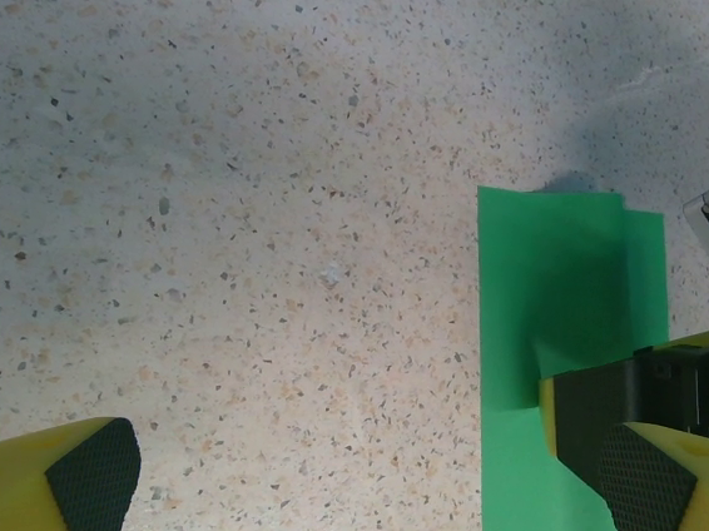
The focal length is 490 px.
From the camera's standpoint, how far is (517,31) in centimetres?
24.7

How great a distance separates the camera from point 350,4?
196mm

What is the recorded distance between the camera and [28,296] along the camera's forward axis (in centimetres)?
13.7

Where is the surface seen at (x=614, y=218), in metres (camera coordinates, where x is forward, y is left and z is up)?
(0.282, -0.152, 0.027)

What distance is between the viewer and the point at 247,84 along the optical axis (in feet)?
0.56

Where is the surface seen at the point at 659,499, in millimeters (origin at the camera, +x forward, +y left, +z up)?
(74, -47, -36)

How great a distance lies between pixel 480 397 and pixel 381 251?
85 millimetres

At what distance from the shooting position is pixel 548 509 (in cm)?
24.3

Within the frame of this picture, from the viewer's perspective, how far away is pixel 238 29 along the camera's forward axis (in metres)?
0.17

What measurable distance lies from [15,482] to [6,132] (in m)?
0.11

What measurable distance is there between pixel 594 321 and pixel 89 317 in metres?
0.25

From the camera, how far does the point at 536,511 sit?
0.783ft

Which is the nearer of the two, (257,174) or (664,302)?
(257,174)

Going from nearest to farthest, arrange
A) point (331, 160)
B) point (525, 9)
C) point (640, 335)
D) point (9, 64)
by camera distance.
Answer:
point (9, 64) < point (331, 160) < point (525, 9) < point (640, 335)

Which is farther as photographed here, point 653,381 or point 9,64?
point 653,381

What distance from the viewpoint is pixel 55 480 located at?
7.1cm

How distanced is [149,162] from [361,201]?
3.10 inches

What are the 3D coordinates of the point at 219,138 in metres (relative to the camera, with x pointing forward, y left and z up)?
(0.166, 0.046, 0.043)

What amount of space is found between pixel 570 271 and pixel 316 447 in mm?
166

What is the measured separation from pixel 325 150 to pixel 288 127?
16mm

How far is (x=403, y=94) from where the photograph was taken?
0.21m

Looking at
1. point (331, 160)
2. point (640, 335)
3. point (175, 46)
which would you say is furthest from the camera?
point (640, 335)

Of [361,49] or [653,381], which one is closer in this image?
[653,381]
